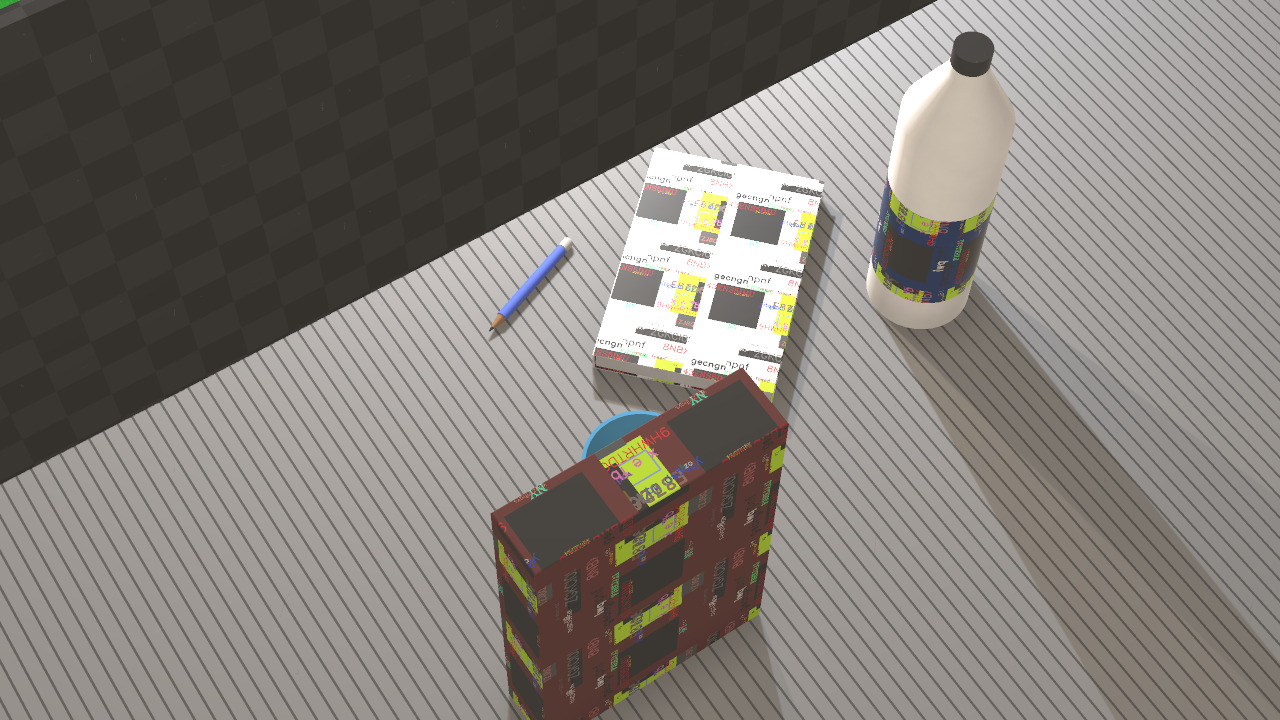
* **closer to viewer the box at (x=639, y=552) vs the bottle at (x=940, y=188):** box
* **range delta the pen at (x=532, y=282) minus the point at (x=721, y=449) (feet):** 1.4
* **the point at (x=790, y=256)/the point at (x=535, y=605) closer to camera:** point at (x=535, y=605)
* **the book at (x=709, y=273) depth (feet):** 5.6
* **additional distance the point at (x=499, y=143) beyond the point at (x=695, y=183) (feet):** 1.5
* **Euclidean the book at (x=709, y=273)–the point at (x=721, y=449) (feet):** 1.4
